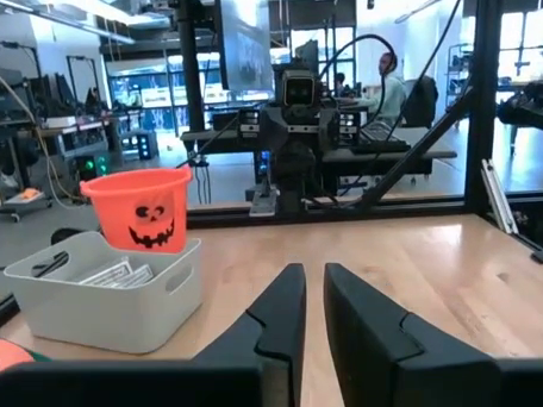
how far away is point 51,141 from the camera in this shot
=> It's about 4.32 m away.
Point 26,175 or point 410,340: which one is farther away from the camera?
=> It's point 26,175.
Estimate depth: point 38,215.
=> Its depth is about 3.89 m.
Tell me the distance between the camera and point 528,38.
=> Somewhere near 4.35 m.
Looking at this photo, what's the depth of point 198,135?
=> The depth is 1.18 m.
Roughly how far is point 51,141 from point 349,135 in the actual scene?
=> About 4.56 m.
